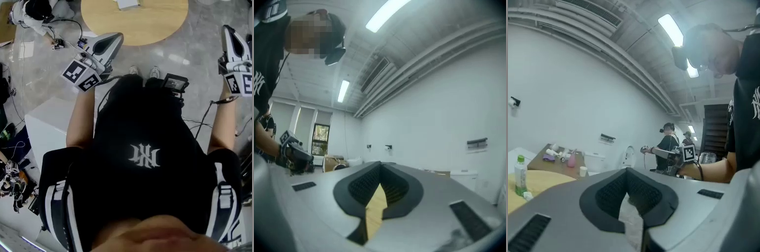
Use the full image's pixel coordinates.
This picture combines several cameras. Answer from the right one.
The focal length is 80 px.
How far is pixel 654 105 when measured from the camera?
2518 millimetres

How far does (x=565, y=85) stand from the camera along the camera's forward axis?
98.4 centimetres

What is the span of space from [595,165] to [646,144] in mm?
1597

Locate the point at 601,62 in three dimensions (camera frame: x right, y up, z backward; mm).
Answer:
(-615, 1294, -1325)

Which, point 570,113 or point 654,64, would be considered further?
point 654,64

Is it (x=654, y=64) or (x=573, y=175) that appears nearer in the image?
(x=573, y=175)

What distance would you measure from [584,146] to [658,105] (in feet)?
7.919

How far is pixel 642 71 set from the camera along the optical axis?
4.934ft

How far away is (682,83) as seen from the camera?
190.0 cm

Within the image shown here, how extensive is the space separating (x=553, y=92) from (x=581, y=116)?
603 millimetres

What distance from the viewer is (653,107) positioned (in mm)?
2471

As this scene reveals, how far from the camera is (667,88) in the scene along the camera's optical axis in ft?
7.445

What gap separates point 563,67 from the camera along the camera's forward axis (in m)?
0.892

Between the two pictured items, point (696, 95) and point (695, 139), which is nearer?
point (696, 95)

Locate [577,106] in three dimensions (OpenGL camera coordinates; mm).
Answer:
(-927, 320, -1160)

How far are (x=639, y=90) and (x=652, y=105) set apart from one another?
2.084 ft

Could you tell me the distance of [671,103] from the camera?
7.996 feet
